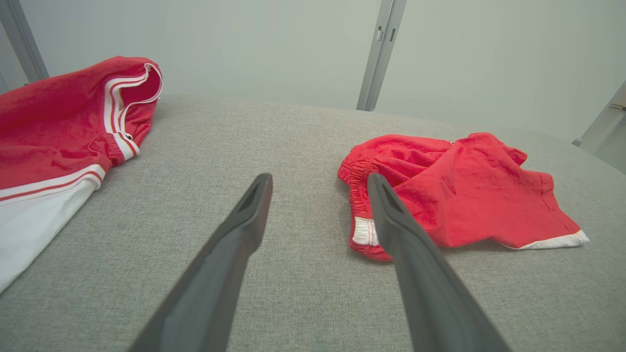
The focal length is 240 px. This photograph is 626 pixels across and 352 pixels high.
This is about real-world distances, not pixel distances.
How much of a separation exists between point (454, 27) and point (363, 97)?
31.2cm

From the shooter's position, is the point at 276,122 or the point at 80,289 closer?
the point at 80,289

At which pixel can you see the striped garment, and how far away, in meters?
(58, 142), 0.231 meters

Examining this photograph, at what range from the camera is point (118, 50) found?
0.588 metres

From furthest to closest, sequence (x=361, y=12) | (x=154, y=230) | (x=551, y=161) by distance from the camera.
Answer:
(x=361, y=12) > (x=551, y=161) > (x=154, y=230)

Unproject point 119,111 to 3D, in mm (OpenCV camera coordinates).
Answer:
(-235, -70, 282)

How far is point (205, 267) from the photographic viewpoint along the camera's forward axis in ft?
0.215

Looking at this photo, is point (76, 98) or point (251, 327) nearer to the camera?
point (251, 327)

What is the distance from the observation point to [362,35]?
2.126 ft

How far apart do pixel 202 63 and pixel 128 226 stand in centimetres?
57.8

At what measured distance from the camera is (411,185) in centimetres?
21.1

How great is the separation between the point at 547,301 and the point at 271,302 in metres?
0.236

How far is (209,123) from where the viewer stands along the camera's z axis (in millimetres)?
335

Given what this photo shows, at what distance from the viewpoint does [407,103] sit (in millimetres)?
790

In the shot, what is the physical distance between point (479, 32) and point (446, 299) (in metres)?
0.872

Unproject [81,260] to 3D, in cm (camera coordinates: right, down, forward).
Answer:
(-17.2, 6.8, 16.8)

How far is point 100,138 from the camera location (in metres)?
0.236

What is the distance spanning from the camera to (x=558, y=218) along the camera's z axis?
25.5 cm
